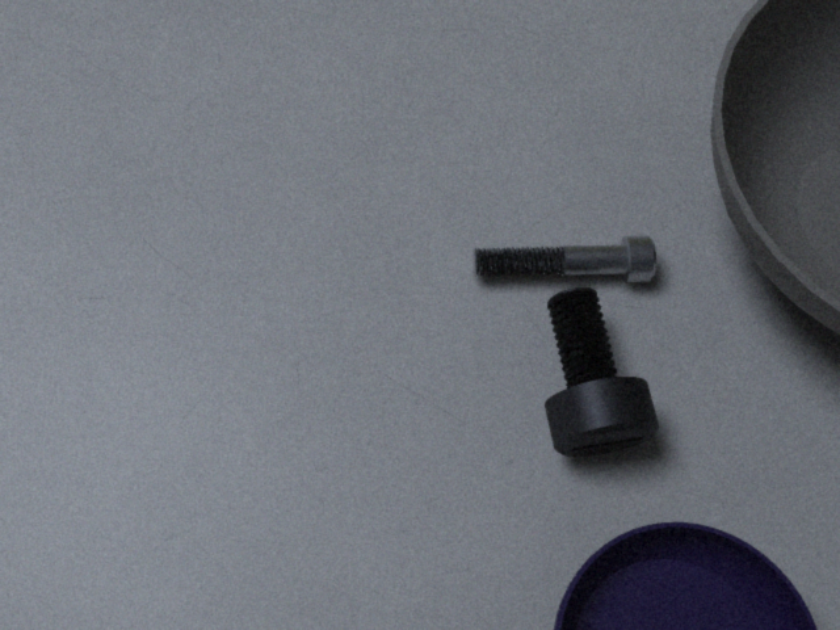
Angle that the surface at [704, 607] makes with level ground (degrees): 0°
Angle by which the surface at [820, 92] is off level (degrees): 38°
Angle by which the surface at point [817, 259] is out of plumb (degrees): 80°
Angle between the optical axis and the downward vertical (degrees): 22°
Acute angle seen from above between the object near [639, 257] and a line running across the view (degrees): 1°
